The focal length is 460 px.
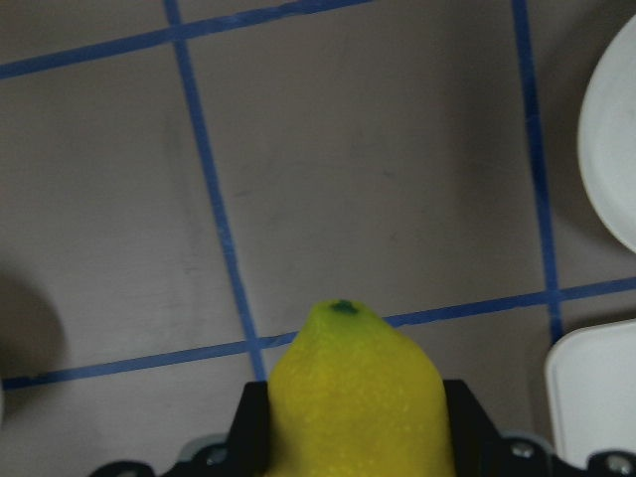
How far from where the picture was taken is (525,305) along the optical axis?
35.4 cm

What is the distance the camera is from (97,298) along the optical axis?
0.362 metres

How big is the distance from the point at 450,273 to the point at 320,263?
10.0cm

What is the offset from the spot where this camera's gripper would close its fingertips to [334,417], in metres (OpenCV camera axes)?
(-0.008, -0.012, -0.038)

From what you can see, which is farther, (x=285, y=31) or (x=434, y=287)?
(x=434, y=287)

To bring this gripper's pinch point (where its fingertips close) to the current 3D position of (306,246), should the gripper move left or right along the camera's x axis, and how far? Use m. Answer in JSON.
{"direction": "left", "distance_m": 0.024}

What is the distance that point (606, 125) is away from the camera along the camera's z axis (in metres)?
0.321

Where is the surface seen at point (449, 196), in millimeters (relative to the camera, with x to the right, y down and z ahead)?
(93, -29, 339)

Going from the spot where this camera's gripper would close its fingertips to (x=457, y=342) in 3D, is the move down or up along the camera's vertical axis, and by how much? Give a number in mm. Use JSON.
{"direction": "down", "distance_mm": 24}

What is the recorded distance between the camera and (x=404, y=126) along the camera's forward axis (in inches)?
12.99

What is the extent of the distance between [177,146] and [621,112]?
317 mm

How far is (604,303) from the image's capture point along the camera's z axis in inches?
13.84

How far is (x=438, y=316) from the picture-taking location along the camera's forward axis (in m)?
0.357

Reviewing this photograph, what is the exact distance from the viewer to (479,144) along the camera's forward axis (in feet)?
1.085

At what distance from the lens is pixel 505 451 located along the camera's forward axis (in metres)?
0.110

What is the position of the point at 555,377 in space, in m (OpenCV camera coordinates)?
(0.182, 0.112, 0.360)

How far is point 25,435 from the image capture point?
388 mm

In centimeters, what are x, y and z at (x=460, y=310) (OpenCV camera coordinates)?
(10.6, 5.8, 35.6)

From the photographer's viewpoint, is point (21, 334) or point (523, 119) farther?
point (21, 334)

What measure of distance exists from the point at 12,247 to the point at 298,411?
332mm

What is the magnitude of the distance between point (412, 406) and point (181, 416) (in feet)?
1.020

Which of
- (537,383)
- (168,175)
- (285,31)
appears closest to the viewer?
(285,31)

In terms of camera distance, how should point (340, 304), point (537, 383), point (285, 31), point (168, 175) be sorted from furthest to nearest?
1. point (537, 383)
2. point (168, 175)
3. point (285, 31)
4. point (340, 304)

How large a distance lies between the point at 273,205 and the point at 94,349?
0.620 ft

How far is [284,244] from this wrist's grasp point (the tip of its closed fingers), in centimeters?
20.1

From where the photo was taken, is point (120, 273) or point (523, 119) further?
point (120, 273)

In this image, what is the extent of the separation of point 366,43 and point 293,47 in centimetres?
5.1
